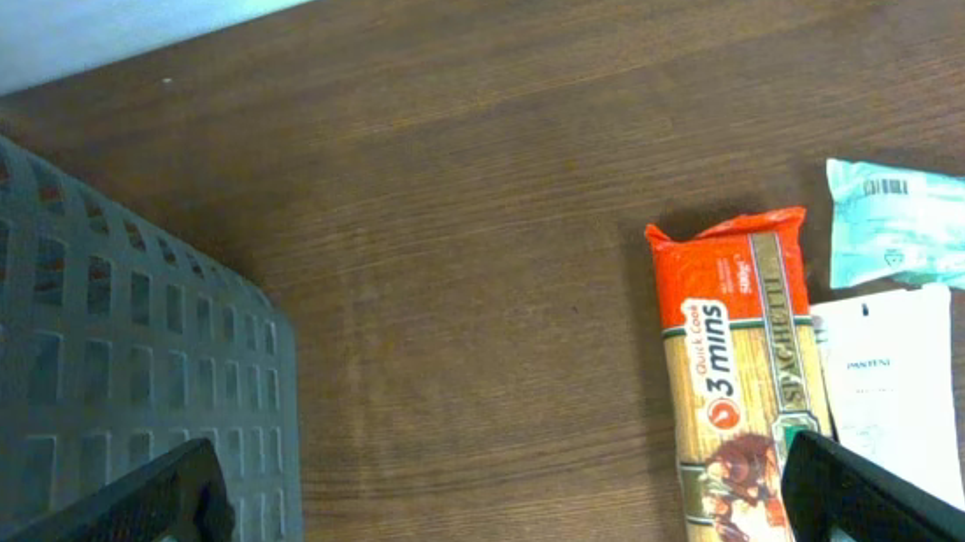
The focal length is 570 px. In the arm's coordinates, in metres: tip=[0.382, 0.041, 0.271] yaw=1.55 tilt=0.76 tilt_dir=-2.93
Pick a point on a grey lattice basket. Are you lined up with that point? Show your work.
Grey lattice basket: at (121, 346)
Where the gripper would land, going straight down: (601, 441)
Gap right in the image ≈ -0.182 m
Gap up in the image ≈ 0.037 m
Image right, in the arm's axes = (cos(yaw), sin(yaw)) = (cos(1.55), sin(1.55)) = (0.021, 1.000)
Image up, in the arm's axes = (-sin(yaw), cos(yaw)) = (-1.000, 0.021)
Move = gap right × image right + gap up × image up = -0.182 × (0.021, 1.000) + 0.037 × (-1.000, 0.021) = (-0.041, -0.181) m
New position = tip + move = (0.382, 0.041) + (-0.041, -0.181) = (0.341, -0.140) m
Length of the move = √((-0.041)² + (-0.181)²) = 0.186 m
Lined up (within 0.02 m)? 0.186 ≥ 0.02, so no
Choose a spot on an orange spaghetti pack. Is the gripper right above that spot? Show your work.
Orange spaghetti pack: at (741, 349)
Where the gripper would land, going straight down: (601, 441)
Gap right in the image ≈ 0.082 m
Gap up in the image ≈ 0.050 m
Image right, in the arm's axes = (cos(yaw), sin(yaw)) = (cos(1.55), sin(1.55)) = (0.021, 1.000)
Image up, in the arm's axes = (-sin(yaw), cos(yaw)) = (-1.000, 0.021)
Move = gap right × image right + gap up × image up = 0.082 × (0.021, 1.000) + 0.050 × (-1.000, 0.021) = (-0.048, 0.083) m
New position = tip + move = (0.382, 0.041) + (-0.048, 0.083) = (0.334, 0.124) m
Length of the move = √((-0.048)² + 0.083²) = 0.096 m
Lined up (within 0.02 m)? 0.096 ≥ 0.02, so no
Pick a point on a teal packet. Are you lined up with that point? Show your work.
Teal packet: at (964, 232)
Where the gripper would land, going straight down: (601, 441)
Gap right in the image ≈ 0.208 m
Gap up in the image ≈ 0.113 m
Image right, in the arm's axes = (cos(yaw), sin(yaw)) = (cos(1.55), sin(1.55)) = (0.021, 1.000)
Image up, in the arm's axes = (-sin(yaw), cos(yaw)) = (-1.000, 0.021)
Move = gap right × image right + gap up × image up = 0.208 × (0.021, 1.000) + 0.113 × (-1.000, 0.021) = (-0.109, 0.210) m
New position = tip + move = (0.382, 0.041) + (-0.109, 0.210) = (0.273, 0.251) m
Length of the move = √((-0.109)² + 0.210²) = 0.237 m
Lined up (within 0.02 m)? 0.237 ≥ 0.02, so no
